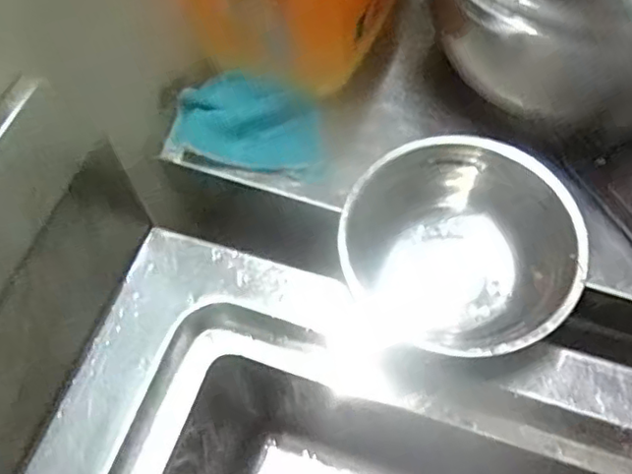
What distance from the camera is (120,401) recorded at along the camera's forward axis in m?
0.403

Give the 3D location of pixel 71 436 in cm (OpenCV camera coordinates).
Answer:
(-15.5, 12.6, 39.1)

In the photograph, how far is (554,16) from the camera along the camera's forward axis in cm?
37.9

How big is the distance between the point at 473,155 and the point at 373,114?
115 mm

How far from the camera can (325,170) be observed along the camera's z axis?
1.561 ft

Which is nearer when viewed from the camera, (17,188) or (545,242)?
(17,188)

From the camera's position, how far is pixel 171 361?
16.41 inches

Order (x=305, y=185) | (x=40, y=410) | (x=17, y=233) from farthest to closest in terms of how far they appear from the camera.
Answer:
1. (x=305, y=185)
2. (x=40, y=410)
3. (x=17, y=233)

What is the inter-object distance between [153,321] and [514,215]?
0.254 meters

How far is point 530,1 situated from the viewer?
38.0cm

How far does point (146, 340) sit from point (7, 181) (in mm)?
149

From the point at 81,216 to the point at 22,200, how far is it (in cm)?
4.7

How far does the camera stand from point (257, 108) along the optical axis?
1.581 feet

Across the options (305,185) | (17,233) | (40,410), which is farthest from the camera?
(305,185)

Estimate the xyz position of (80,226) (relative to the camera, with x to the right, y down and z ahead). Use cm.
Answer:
(-14.1, -0.6, 37.0)

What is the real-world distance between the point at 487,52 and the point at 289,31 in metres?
0.150

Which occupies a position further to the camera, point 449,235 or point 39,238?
point 449,235

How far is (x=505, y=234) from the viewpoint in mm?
409

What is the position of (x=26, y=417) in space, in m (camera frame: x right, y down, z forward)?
(-0.176, 0.109, 0.375)

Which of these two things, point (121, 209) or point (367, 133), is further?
point (367, 133)

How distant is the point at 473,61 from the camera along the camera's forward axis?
469mm

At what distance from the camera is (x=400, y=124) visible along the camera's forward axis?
0.497 m

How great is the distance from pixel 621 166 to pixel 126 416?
38.7cm
